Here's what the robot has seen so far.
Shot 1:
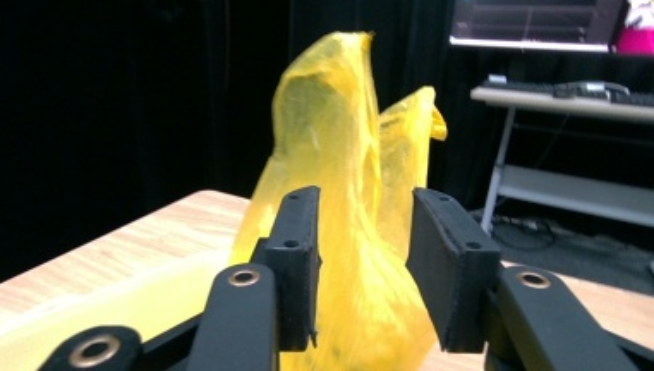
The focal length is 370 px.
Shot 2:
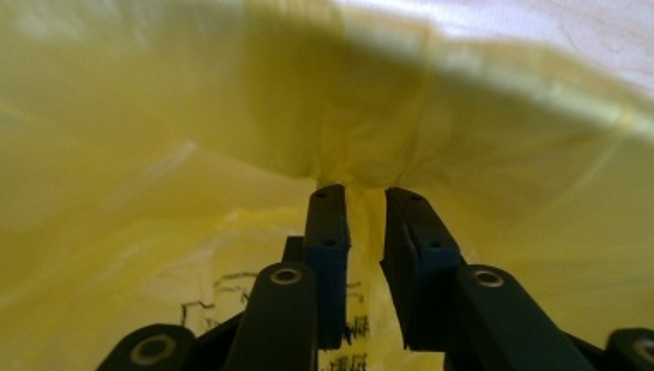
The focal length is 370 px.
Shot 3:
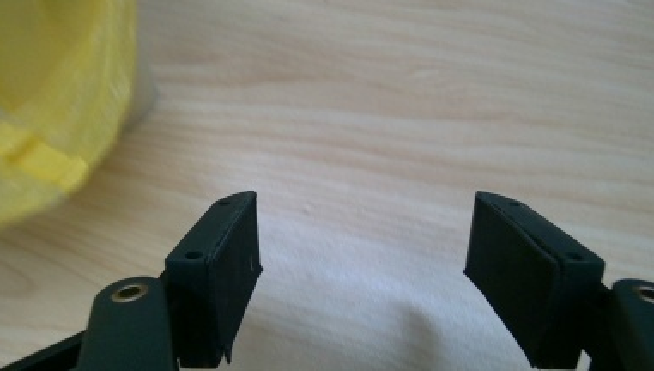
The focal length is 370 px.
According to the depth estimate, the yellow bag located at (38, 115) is 0.11 m from the camera.
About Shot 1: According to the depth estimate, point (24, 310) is 0.39 m from the camera.
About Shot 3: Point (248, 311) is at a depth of 0.12 m.
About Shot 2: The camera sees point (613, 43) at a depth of 0.20 m.
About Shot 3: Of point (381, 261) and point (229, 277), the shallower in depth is point (229, 277).
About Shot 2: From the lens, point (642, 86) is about 0.20 m away.
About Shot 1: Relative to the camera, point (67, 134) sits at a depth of 1.12 m.
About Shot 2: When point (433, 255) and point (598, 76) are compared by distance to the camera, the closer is point (433, 255).
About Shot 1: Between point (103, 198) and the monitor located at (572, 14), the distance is 1.86 m.
